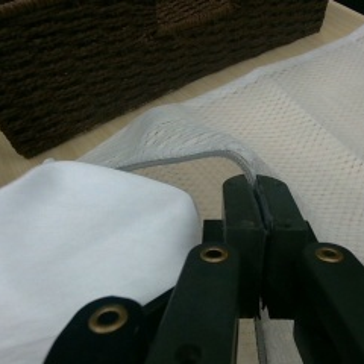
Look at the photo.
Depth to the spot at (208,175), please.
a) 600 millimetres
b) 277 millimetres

b

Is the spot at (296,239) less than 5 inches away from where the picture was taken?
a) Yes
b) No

a

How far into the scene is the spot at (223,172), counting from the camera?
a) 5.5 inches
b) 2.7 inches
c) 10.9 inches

c

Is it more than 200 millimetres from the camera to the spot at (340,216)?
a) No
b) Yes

b

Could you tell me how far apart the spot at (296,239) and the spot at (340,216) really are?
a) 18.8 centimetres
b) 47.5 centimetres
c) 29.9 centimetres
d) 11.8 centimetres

a

